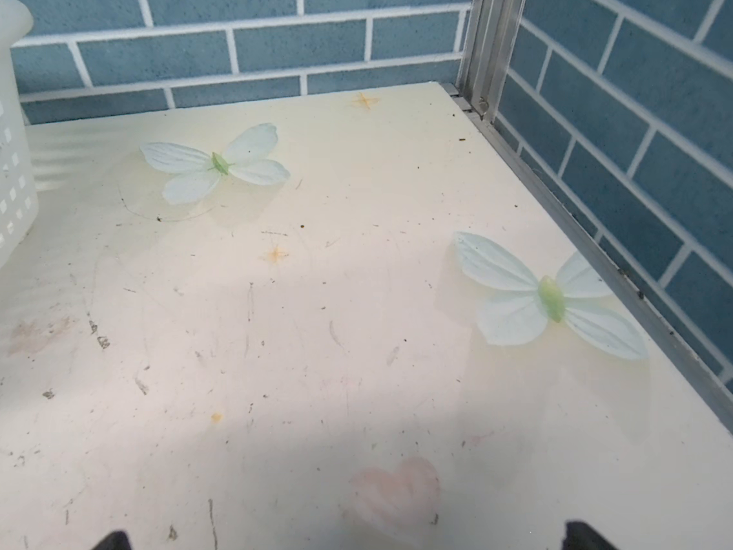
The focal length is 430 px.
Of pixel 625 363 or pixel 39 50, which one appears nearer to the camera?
pixel 625 363

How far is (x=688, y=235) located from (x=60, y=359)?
0.368 meters

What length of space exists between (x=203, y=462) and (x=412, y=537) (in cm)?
9.0

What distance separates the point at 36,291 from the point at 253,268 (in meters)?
0.121

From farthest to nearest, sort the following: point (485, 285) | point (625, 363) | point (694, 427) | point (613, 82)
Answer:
point (613, 82) > point (485, 285) > point (625, 363) > point (694, 427)

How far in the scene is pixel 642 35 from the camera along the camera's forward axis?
30.7 cm

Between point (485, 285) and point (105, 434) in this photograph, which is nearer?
point (105, 434)

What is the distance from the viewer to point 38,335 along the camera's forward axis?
212 millimetres

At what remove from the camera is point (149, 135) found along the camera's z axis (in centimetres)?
34.6

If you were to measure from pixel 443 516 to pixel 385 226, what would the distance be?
16.7 centimetres

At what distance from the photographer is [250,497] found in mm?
170

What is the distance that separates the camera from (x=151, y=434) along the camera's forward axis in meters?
0.183

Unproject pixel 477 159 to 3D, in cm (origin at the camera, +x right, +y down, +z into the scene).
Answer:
(8.4, -8.1, 34.7)

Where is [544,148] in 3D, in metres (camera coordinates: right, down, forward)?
(0.158, -0.104, 0.410)

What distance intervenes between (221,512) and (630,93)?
1.149 feet

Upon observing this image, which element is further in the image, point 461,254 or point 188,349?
point 461,254

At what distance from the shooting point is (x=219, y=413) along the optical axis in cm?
19.2

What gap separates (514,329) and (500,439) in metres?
0.062

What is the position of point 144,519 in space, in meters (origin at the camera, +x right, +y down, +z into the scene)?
(-0.087, 0.089, 0.160)

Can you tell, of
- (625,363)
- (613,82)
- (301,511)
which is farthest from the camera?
(613,82)

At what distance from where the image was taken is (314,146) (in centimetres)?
34.7

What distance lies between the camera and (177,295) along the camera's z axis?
0.774 feet

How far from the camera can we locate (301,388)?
204mm
